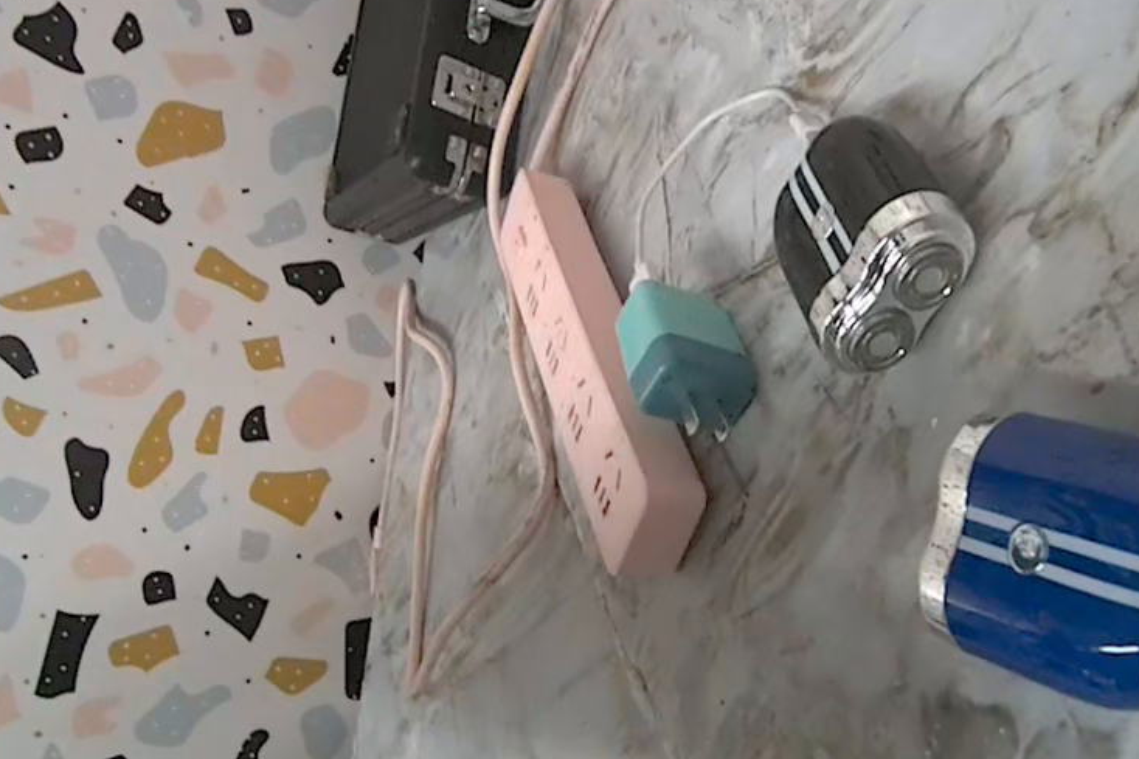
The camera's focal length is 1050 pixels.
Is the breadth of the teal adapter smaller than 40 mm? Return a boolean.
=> False
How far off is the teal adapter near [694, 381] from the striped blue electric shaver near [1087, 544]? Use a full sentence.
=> A straight line from the striped blue electric shaver near [1087, 544] to the teal adapter near [694, 381] would be 177 mm long.
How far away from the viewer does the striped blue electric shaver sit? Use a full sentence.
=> From where the picture was taken, the striped blue electric shaver is about 219 mm away.
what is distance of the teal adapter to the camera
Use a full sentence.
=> The camera sees the teal adapter at a depth of 369 mm.
